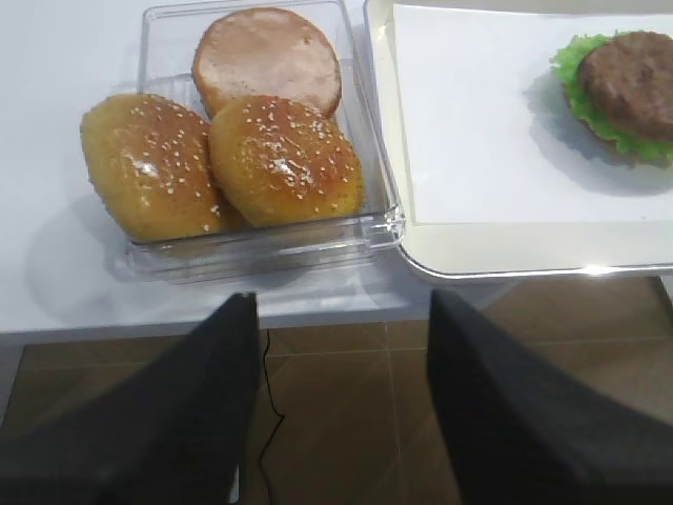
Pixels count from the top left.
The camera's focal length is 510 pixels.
the bun tub at (379,201) depth from viewpoint ... 10.5 inches
distance camera to point (409,249) ... 10.5 inches
point (237,247) depth value ... 9.6 inches
